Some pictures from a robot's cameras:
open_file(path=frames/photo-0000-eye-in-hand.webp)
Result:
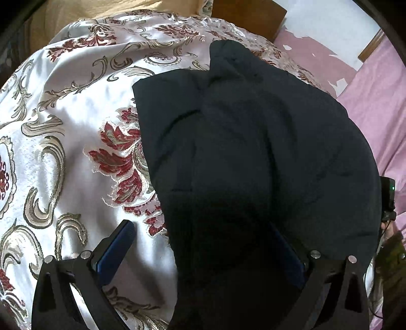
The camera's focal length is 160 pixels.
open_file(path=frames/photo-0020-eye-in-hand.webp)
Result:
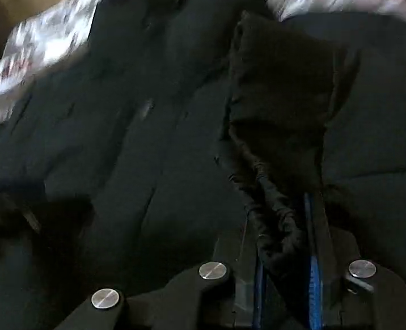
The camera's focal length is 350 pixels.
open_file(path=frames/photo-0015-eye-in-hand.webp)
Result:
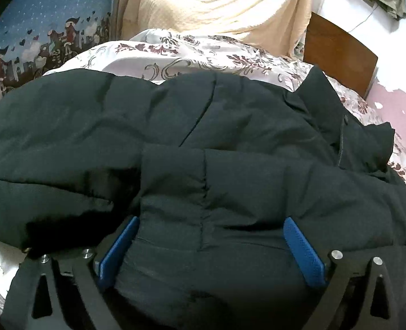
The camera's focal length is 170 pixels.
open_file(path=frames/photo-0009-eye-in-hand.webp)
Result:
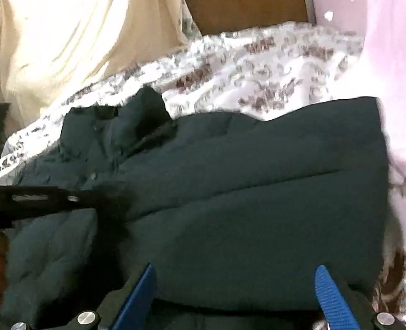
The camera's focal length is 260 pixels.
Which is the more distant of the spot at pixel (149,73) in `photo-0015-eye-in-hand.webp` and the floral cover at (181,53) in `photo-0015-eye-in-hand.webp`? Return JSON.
{"result": "floral cover at (181,53) in `photo-0015-eye-in-hand.webp`"}
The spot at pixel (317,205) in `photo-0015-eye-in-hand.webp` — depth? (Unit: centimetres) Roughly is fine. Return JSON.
{"result_cm": 11}
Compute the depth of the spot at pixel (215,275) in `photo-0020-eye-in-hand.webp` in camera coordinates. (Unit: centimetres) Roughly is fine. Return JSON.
{"result_cm": 8}
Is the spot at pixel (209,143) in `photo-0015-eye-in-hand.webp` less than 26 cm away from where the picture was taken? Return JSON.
{"result": true}
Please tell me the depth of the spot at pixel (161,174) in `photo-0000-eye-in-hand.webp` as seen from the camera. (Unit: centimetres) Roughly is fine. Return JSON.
{"result_cm": 11}
